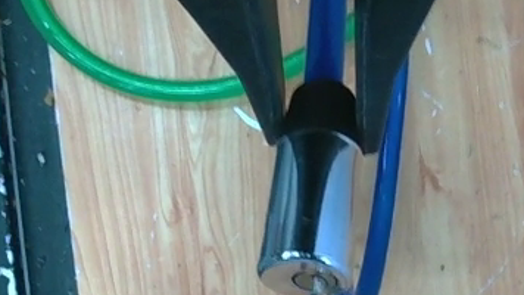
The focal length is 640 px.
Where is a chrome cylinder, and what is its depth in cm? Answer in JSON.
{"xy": [303, 254], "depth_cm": 15.3}
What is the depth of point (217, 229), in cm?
35.5
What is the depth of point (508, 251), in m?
0.369
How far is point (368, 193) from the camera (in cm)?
36.6
